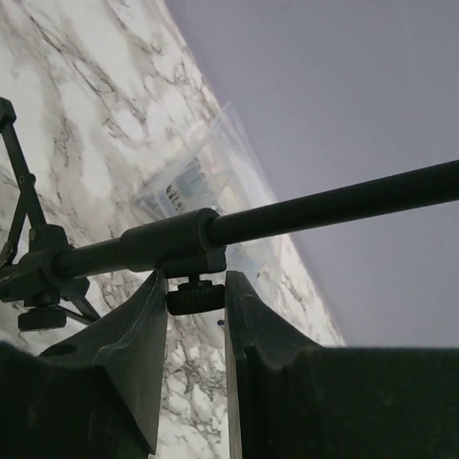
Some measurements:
Input: Which side border of the image, left or right, has less space between it and the tripod stand located at x=338, y=203?
Output: Right
Input: Going by the picture, should the tripod stand located at x=338, y=203 be shifted left or right to make it less off-centre?
Output: Left
